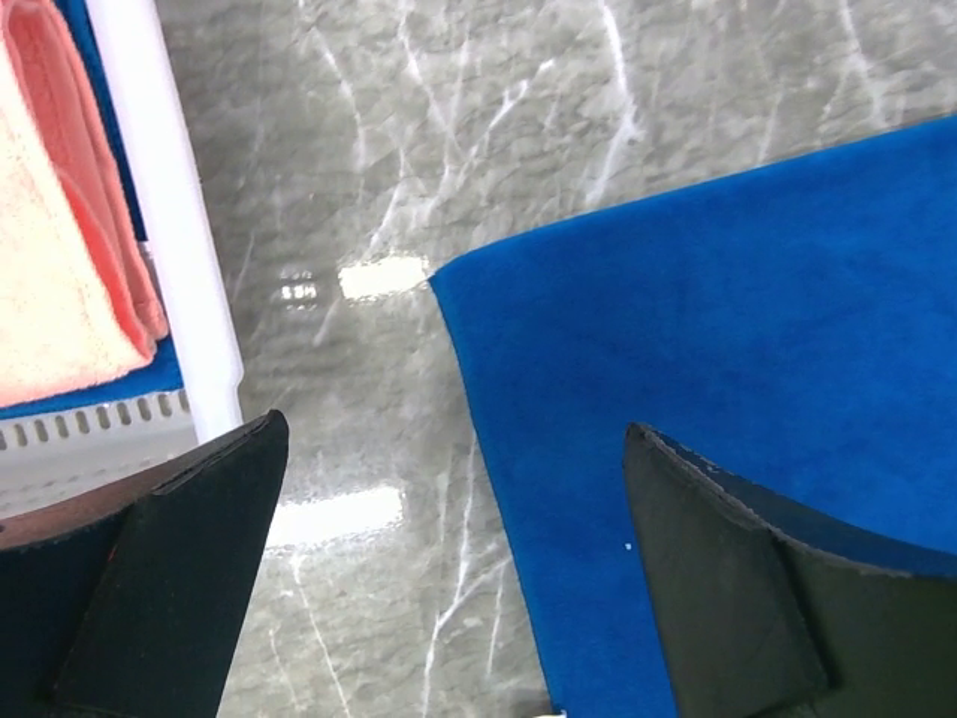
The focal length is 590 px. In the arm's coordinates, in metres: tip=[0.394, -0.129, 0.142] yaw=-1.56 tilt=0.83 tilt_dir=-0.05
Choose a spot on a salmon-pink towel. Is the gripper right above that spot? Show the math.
Salmon-pink towel: at (81, 313)
Spot straight below the gripper: (448, 386)
Offset right in the picture ≈ -0.114 m
Offset up in the picture ≈ 0.030 m
Picture right, in the arm's axes = (cos(yaw), sin(yaw)) = (cos(-1.56), sin(-1.56)) = (0.011, -1.000)
Picture up, in the arm's axes = (-sin(yaw), cos(yaw)) = (1.000, 0.011)
Move = offset right × picture right + offset up × picture up = -0.114 × (0.011, -1.000) + 0.030 × (1.000, 0.011) = (0.029, 0.114) m
Target = tip + move = (0.394, -0.129) + (0.029, 0.114) = (0.423, -0.015) m
Distance to move = √(0.029² + 0.114²) = 0.118 m
Lined up (within 0.02 m)? 0.118 ≥ 0.02, so no
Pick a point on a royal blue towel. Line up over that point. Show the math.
Royal blue towel: at (763, 314)
Spot straight below the gripper: (448, 386)
Offset right in the picture ≈ 0.148 m
Offset up in the picture ≈ 0.034 m
Picture right, in the arm's axes = (cos(yaw), sin(yaw)) = (cos(-1.56), sin(-1.56)) = (0.011, -1.000)
Picture up, in the arm's axes = (-sin(yaw), cos(yaw)) = (1.000, 0.011)
Move = offset right × picture right + offset up × picture up = 0.148 × (0.011, -1.000) + 0.034 × (1.000, 0.011) = (0.036, -0.148) m
Target = tip + move = (0.394, -0.129) + (0.036, -0.148) = (0.430, -0.277) m
Distance to move = √(0.036² + (-0.148)²) = 0.152 m
Lined up before the move (within 0.02 m)? 0.152 ≥ 0.02, so no
